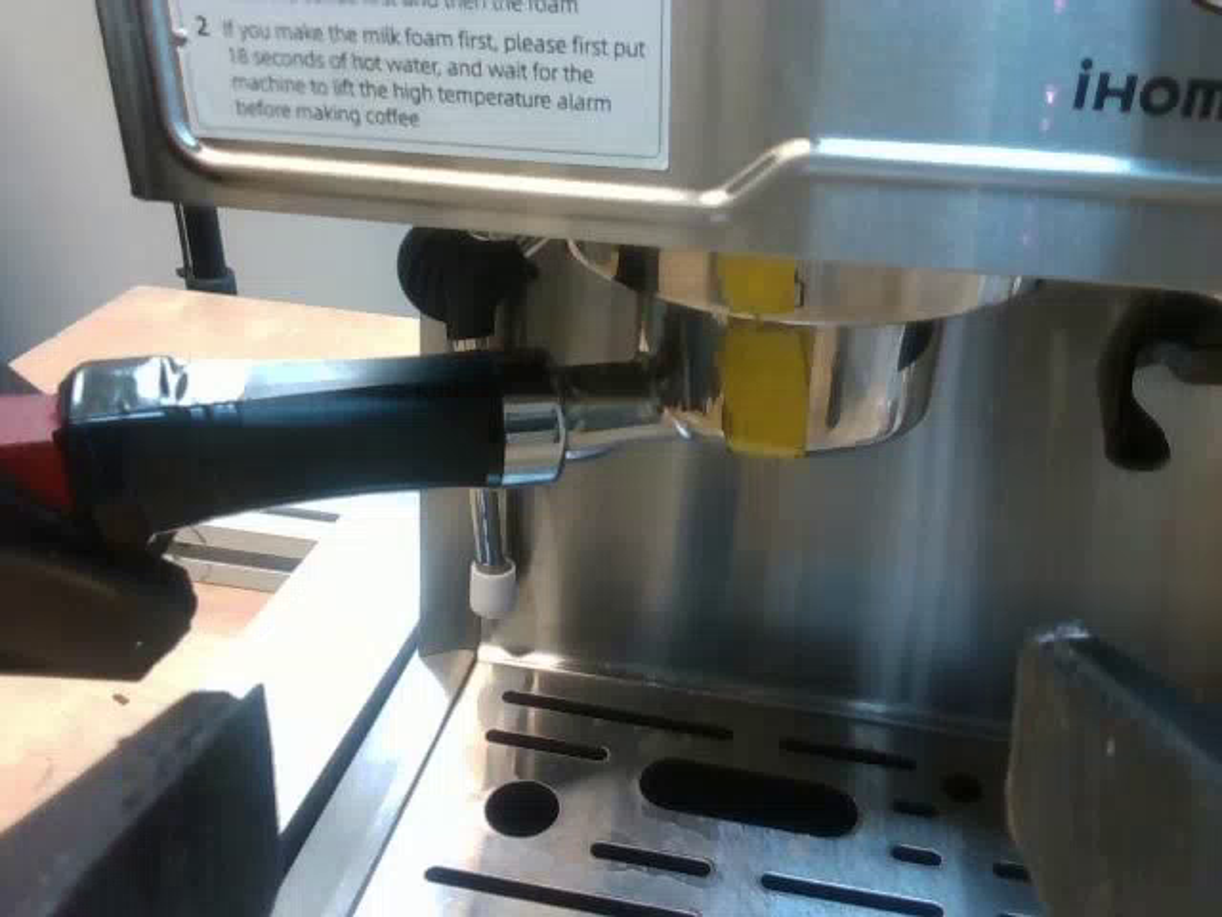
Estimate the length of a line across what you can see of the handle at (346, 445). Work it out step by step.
Physical size ≈ 7.4 cm
Endpoints: (66, 453), (505, 442)
Size in the image = √((505 − 66)² + (453 − 442)²) = 439 px
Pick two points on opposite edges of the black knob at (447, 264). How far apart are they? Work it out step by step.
Physical size ≈ 2.8 cm
Endpoints: (407, 235), (501, 304)
Size in the image = √((501 − 407)² + (304 − 235)²) = 117 px
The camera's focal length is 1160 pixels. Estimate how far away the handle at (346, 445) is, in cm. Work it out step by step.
Distance = focal length × physical size ÷ size in the image = 1160 × 7.4 ÷ 439 = 19.6 cm
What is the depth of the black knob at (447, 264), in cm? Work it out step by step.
Distance = focal length × physical size ÷ size in the image = 1160 × 2.8 ÷ 117 = 27.8 cm
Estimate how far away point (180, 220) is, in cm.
90.3
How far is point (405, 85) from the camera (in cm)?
16.1
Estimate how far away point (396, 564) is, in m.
0.403
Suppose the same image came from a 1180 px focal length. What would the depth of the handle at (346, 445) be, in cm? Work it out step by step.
Distance = focal length × physical size ÷ size in the image = 1180 × 7.4 ÷ 439 = 19.9 cm
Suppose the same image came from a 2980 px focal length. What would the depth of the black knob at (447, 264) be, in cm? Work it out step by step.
Distance = focal length × physical size ÷ size in the image = 2980 × 2.8 ÷ 117 = 71.3 cm
